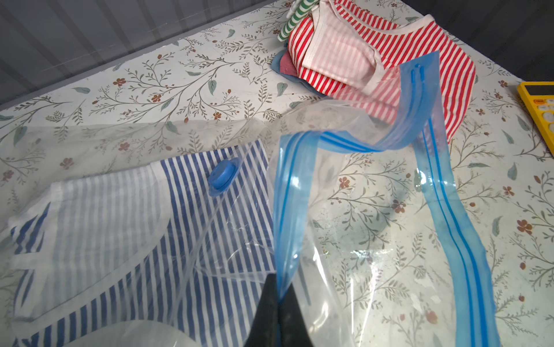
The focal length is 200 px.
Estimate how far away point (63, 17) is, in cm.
30.2
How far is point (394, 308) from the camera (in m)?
0.215
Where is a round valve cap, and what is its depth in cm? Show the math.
Pixel: (223, 177)
Edge pixels: (213, 169), (232, 181)
Size in the image = √((232 - 213)² + (181 - 169)²) = 22 px
Real size ≈ 2.9 cm
Depth = focal length × real size / size in the image = 200 × 2.9 / 22 = 26.4 cm
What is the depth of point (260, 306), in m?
0.074
